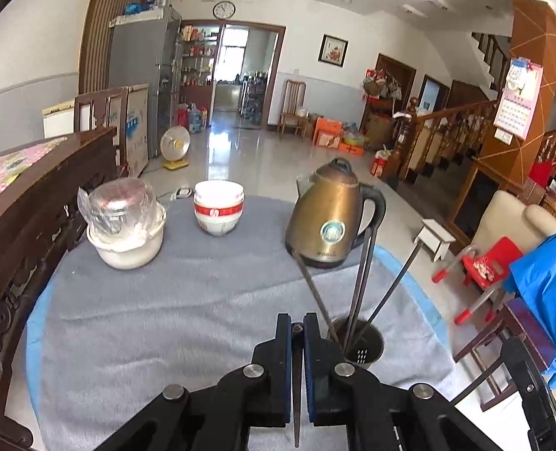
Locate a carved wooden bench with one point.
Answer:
[11, 236]

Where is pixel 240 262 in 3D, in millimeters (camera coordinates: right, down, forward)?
(-79, 78, 533)

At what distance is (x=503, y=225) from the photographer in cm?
124.7

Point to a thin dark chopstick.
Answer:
(296,406)

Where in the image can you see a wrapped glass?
(127, 232)

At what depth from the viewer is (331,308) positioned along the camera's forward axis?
1.510 feet

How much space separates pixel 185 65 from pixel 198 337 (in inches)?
173.85

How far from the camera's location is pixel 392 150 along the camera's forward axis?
300.2 centimetres

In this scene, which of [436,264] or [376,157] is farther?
[376,157]

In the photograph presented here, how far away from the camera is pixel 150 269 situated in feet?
1.548

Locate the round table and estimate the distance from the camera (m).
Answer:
[127,323], 0.357 m

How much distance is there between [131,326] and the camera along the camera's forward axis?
35.4cm

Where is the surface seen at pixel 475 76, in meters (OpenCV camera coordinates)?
(3.792, -3.179, 3.288)

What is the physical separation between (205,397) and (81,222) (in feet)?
2.443

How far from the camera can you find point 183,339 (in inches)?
14.09

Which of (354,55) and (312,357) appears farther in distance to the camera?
(354,55)

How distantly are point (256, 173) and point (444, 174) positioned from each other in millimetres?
2286

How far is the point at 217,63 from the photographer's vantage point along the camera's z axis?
141.99 inches

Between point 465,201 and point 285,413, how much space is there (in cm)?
242.4

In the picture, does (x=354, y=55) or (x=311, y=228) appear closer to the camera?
(x=311, y=228)

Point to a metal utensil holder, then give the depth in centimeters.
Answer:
(370, 346), 30.3 centimeters

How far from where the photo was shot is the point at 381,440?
43 millimetres

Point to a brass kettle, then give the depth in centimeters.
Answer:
(331,219), 50.4 centimeters
